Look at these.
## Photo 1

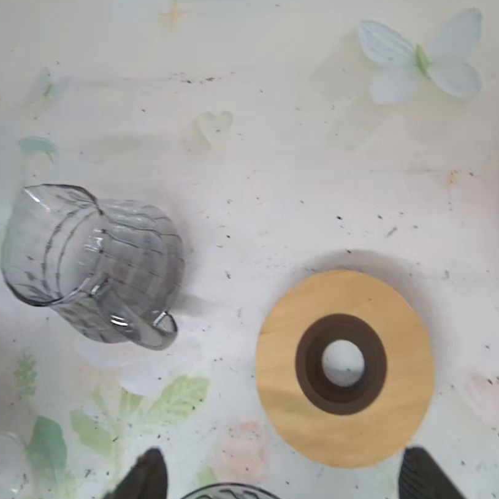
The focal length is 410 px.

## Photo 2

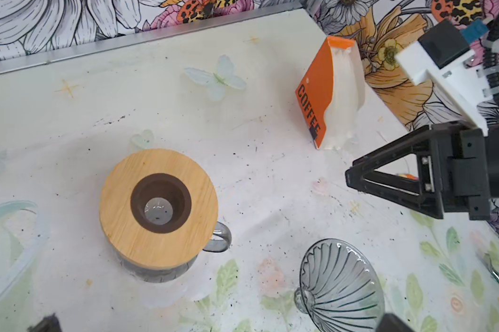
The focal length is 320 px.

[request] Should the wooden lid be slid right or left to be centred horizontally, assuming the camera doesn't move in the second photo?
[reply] Right
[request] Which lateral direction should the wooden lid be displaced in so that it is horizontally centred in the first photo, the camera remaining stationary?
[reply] Left
